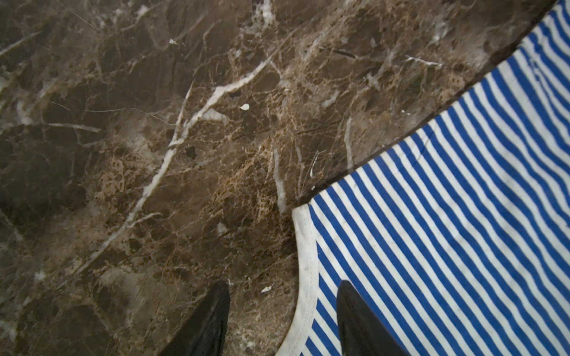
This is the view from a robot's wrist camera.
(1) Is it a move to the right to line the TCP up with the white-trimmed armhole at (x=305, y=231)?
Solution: Yes.
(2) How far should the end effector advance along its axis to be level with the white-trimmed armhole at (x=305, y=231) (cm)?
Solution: For the fingertips to be even with the white-trimmed armhole at (x=305, y=231), the arm must advance 3.9 cm.
